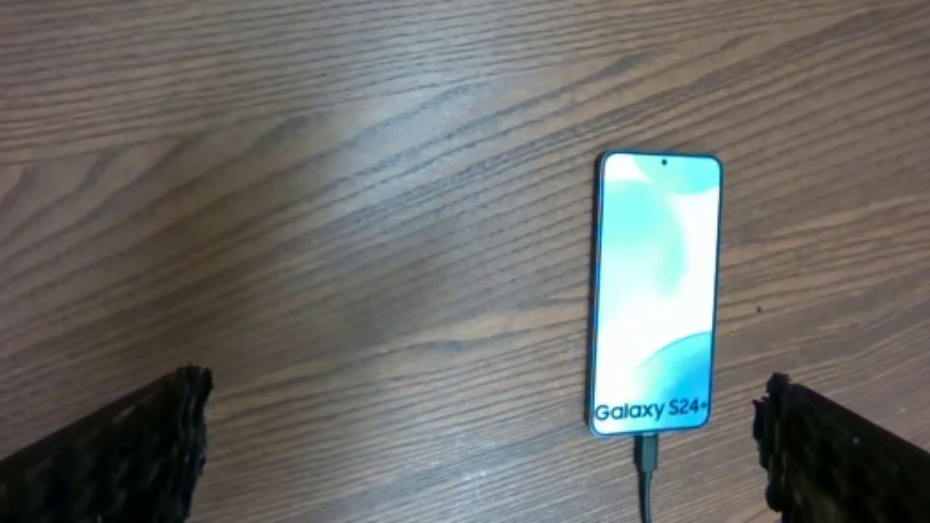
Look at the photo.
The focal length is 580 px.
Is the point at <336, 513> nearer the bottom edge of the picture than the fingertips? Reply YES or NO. YES
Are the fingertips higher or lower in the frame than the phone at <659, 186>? lower
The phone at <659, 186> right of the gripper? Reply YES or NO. YES
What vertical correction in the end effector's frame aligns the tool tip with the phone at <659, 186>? 61 mm down
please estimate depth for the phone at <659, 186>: 321 mm
